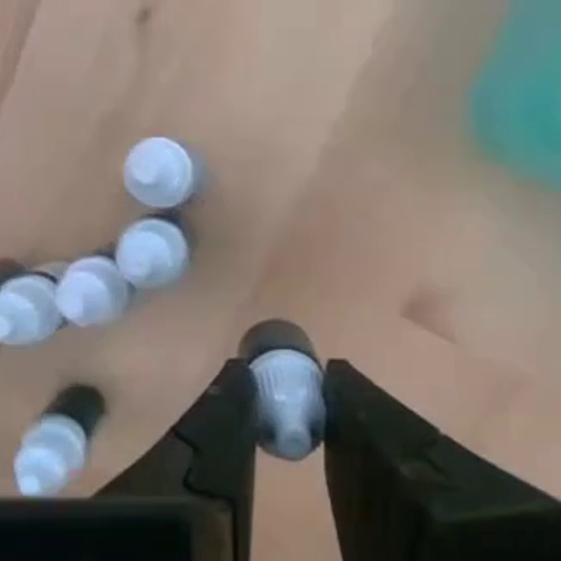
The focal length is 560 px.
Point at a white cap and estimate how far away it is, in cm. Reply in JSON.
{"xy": [162, 171], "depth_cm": 13.5}
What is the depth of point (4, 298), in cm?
14.2
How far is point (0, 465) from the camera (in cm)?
19.8
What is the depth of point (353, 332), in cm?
18.2
